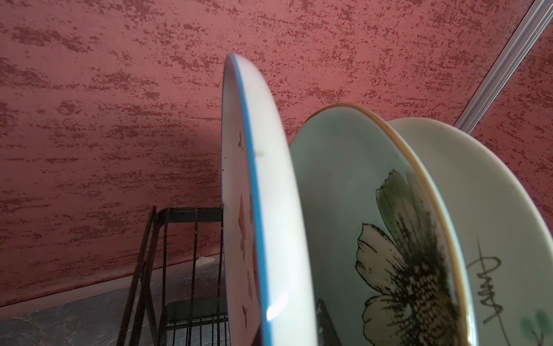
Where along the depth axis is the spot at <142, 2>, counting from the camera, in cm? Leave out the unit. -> 22.9
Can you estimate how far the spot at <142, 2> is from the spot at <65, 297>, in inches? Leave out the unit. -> 16.2
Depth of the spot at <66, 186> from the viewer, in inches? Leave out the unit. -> 12.1
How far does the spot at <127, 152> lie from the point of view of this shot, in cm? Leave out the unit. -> 30.7
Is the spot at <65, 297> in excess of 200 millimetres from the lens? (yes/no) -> Yes
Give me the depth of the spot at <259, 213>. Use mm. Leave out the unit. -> 64
